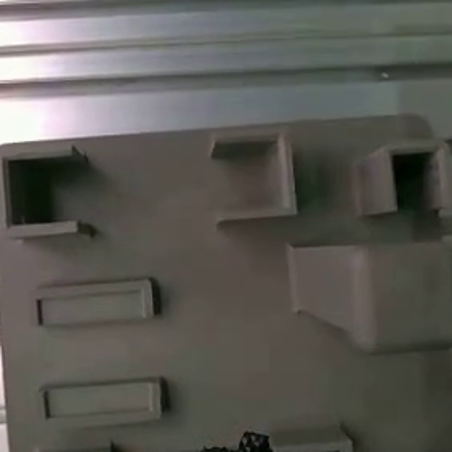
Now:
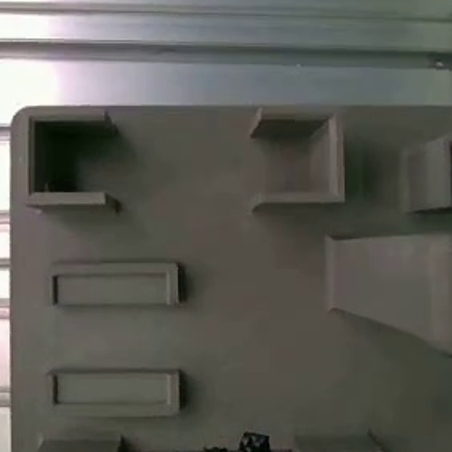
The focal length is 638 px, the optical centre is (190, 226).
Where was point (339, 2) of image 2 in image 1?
[285, 25]
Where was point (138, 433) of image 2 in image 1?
[126, 439]
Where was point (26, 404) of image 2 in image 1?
[21, 420]
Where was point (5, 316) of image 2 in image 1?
out of view
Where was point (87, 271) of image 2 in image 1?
[68, 293]
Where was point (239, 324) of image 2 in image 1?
[213, 331]
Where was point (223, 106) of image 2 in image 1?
[184, 131]
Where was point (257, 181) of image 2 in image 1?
[220, 198]
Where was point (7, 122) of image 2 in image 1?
out of view
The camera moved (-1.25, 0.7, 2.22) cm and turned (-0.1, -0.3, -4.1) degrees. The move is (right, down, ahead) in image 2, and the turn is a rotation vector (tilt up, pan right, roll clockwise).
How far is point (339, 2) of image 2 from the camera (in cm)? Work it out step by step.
In image 1: (285, 25)
Lens distortion: small
Corrected for the turn = (285, 25) rotated by (0.1, 0.3, 4.1) degrees = (303, 31)
Disparity in x = 303 − 339 = -36 px
Pixels from centre = 303 − 190 = 113 px
Depth = (focal length × move right − pixels from centre × move ahead) / disparity = (638 × (-1.25) − 113 × 2.22) / (-36) = (-797.5 − 250.86) / (-36) = -1048.36 / (-36) = 29.1 cm
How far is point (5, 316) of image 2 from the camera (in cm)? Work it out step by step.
In image 1: out of view, so can't triangulate
Depth ≈ 28.9 cm
